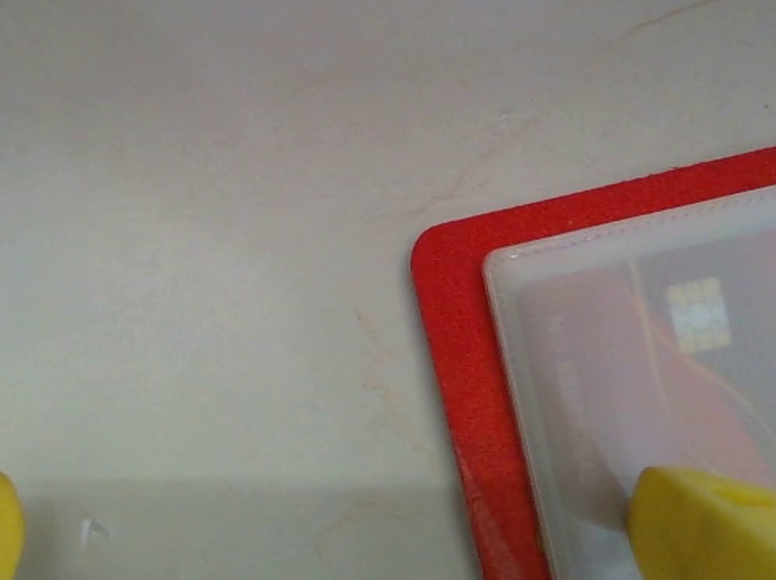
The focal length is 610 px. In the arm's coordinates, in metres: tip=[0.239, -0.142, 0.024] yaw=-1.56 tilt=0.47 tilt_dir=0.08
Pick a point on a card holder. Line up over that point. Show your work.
Card holder: at (459, 401)
Spot straight below the gripper: (324, 479)
Offset right in the image ≈ 0.023 m
Offset up in the image ≈ 0.014 m
Image right, in the arm's axes = (cos(yaw), sin(yaw)) = (cos(-1.56), sin(-1.56)) = (0.011, -1.000)
Image up, in the arm's axes = (-sin(yaw), cos(yaw)) = (1.000, 0.011)
Move = offset right · image right + offset up · image up = 0.023 · (0.011, -1.000) + 0.014 · (1.000, 0.011) = (0.014, -0.023) m
New position = tip + move = (0.239, -0.142) + (0.014, -0.023) = (0.253, -0.165) m
Distance to move = √(0.014² + (-0.023)²) = 0.027 m
Lined up before the move (within 0.02 m)? 0.027 ≥ 0.02, so no
